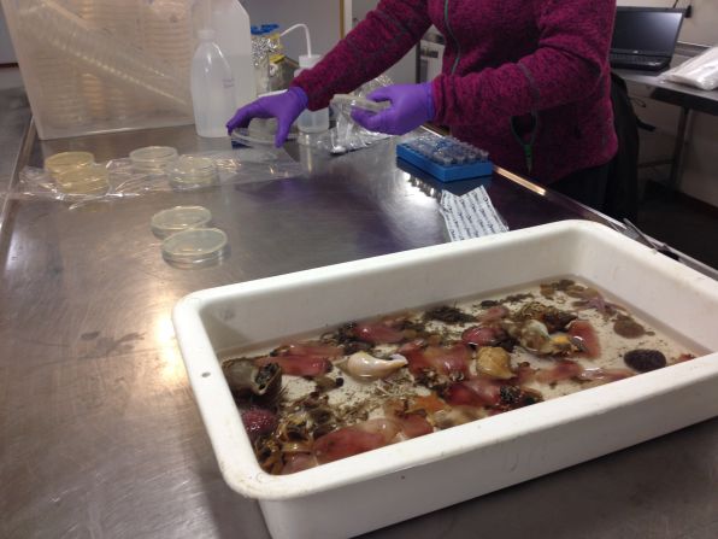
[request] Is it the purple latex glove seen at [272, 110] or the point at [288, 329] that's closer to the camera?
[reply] The point at [288, 329] is nearer the lens.
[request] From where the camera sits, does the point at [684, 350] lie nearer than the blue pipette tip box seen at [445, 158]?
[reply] yes
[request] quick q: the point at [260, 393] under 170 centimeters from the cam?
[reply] yes
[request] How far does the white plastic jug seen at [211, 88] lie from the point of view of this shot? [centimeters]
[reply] Roughly 152.2 centimeters.
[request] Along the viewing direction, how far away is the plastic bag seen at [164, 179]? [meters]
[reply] It's 1.345 meters away.
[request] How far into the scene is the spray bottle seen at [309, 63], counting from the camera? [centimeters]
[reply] That's 156.6 centimeters.
